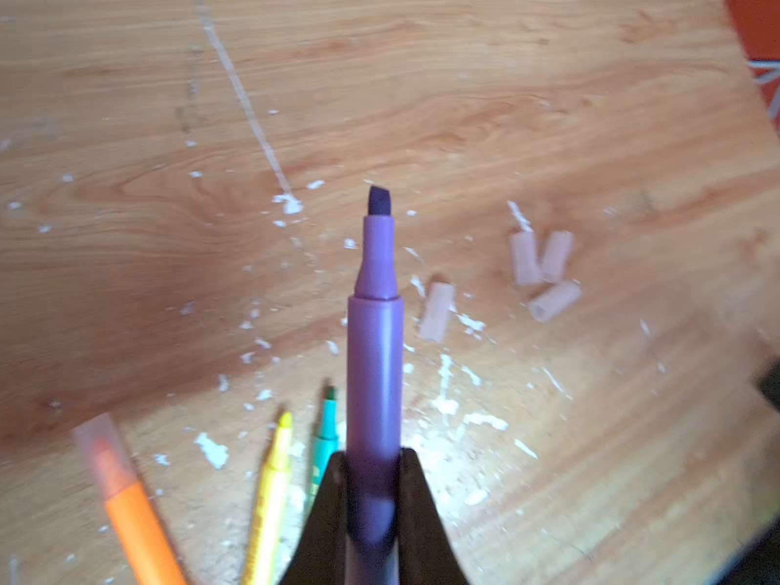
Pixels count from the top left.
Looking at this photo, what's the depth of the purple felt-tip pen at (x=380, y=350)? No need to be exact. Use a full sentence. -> The purple felt-tip pen at (x=380, y=350) has a depth from the camera of 3 in.
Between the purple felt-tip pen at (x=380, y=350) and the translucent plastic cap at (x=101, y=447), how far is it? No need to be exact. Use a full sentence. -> The translucent plastic cap at (x=101, y=447) and the purple felt-tip pen at (x=380, y=350) sit about 7 in from each other.
